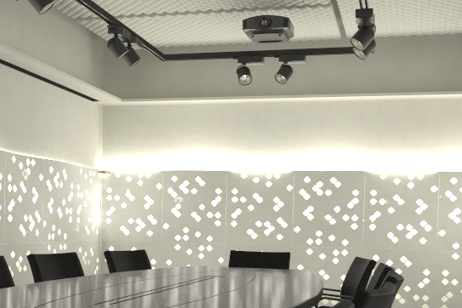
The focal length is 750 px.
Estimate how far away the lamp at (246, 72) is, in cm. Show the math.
Endpoints: (247, 56), (247, 85)
Actual size ≈ 19.6 cm
Size in pixels = 85 - 56 = 29 px
Depth = focal length · actual size / size in pixels = 750 · 19.6 / 29 = 506.9 cm
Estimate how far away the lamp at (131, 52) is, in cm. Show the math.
Endpoints: (127, 39), (132, 65)
Actual size ≈ 16.7 cm
Size in pixels = √((132 - 127)² + (65 - 39)²) = 26 px
Depth = focal length · actual size / size in pixels = 750 · 16.7 / 26 = 481.7 cm
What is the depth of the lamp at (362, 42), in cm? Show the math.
Endpoints: (363, 25), (363, 59)
Actual size ≈ 19.4 cm
Size in pixels = 59 - 25 = 34 px
Depth = focal length · actual size / size in pixels = 750 · 19.4 / 34 = 427.9 cm
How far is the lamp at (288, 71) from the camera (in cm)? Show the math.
Endpoints: (303, 54), (277, 82)
Actual size ≈ 25.5 cm
Size in pixels = √((303 - 277)² + (82 - 54)²) = 38 px
Depth = focal length · actual size / size in pixels = 750 · 25.5 / 38 = 503.3 cm
